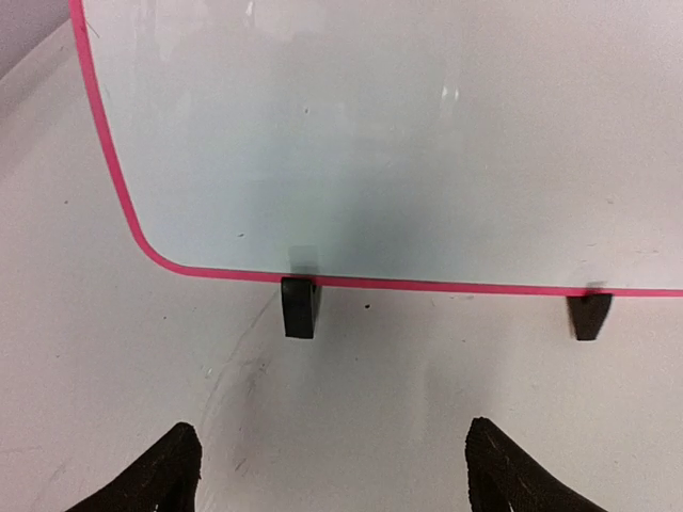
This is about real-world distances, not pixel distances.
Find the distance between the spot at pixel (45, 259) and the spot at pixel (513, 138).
27.8 centimeters
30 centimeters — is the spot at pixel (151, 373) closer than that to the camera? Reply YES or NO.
YES
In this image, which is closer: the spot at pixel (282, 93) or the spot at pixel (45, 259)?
the spot at pixel (282, 93)
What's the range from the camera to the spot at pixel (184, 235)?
15.4 centimeters
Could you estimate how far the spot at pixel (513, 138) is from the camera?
11.6 centimeters
